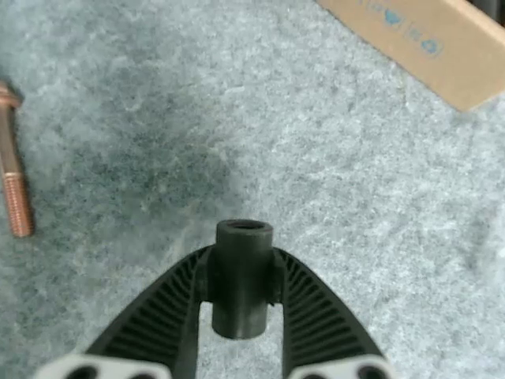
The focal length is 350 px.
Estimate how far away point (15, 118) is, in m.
0.177
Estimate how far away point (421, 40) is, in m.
0.169
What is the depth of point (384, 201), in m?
0.180
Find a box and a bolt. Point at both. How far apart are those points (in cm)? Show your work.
Box: pixel (426, 40), depth ≈ 16.7 cm
Bolt: pixel (14, 169), depth ≈ 16.9 cm
Offset across the image ≈ 20.3 cm
Depth offset = 16.9 − 16.7 = 0.2 cm
Distance = √(offset across the image² + depth offset²) = √(20.3² + 0.2²) = 20.3 cm
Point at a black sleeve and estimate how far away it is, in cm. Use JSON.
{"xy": [243, 287], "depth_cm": 11.2}
